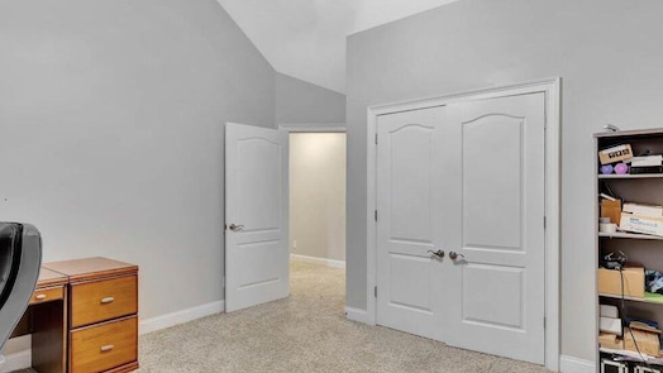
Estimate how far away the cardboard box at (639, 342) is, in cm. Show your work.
Endpoints: (622, 338), (660, 346)
Actual size ≈ 21.9 cm
Size in the image = √((660 - 622)² + (346 - 338)²) = 39 px
Focal length ≈ 420 px
Distance = focal length · actual size / size in the image = 420 · 21.9 / 39 = 235.8 cm
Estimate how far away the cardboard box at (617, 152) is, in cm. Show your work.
Endpoints: (598, 157), (632, 151)
Actual size ≈ 20.5 cm
Size in the image = √((632 - 598)² + (157 - 151)²) = 35 px
Distance = focal length · actual size / size in the image = 420 · 20.5 / 35 = 246.0 cm
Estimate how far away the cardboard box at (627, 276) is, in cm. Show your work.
Endpoints: (597, 280), (645, 280)
Actual size ≈ 27.7 cm
Size in the image = 645 - 597 = 48 px
Distance = focal length · actual size / size in the image = 420 · 27.7 / 48 = 242.4 cm
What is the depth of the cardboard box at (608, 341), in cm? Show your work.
Endpoints: (597, 339), (623, 342)
Actual size ≈ 15.0 cm
Size in the image = √((623 - 597)² + (342 - 339)²) = 26 px
Distance = focal length · actual size / size in the image = 420 · 15.0 / 26 = 242.3 cm
